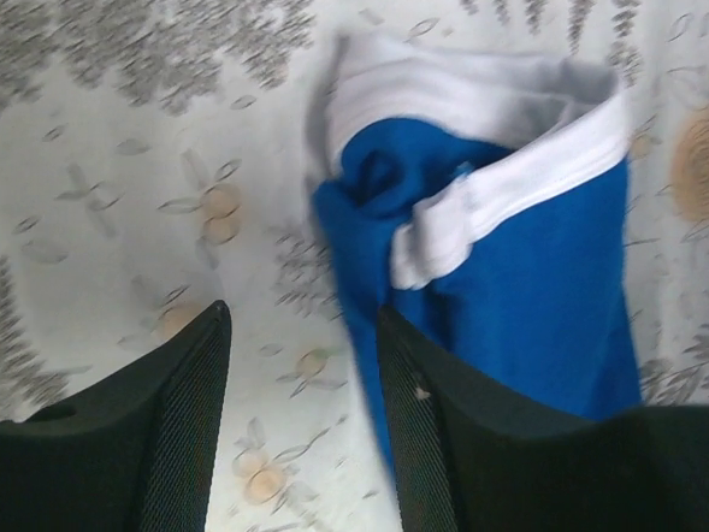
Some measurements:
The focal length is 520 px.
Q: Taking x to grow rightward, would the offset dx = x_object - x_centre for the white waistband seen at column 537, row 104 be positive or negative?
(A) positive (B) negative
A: (A) positive
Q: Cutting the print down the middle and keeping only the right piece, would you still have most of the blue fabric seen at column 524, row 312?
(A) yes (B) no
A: (A) yes
